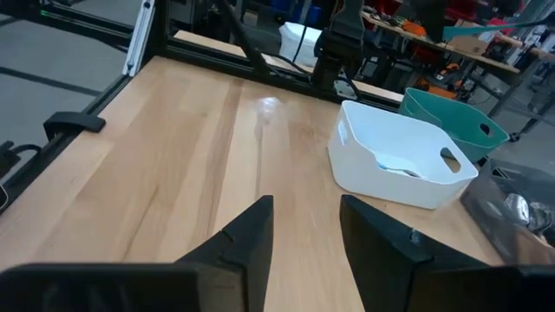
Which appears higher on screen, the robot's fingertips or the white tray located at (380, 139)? The white tray located at (380, 139)
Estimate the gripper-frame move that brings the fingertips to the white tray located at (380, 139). Right 165 mm; down 89 mm; forward 371 mm
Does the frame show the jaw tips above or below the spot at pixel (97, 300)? Above
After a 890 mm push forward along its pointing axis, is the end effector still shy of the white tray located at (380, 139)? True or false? False
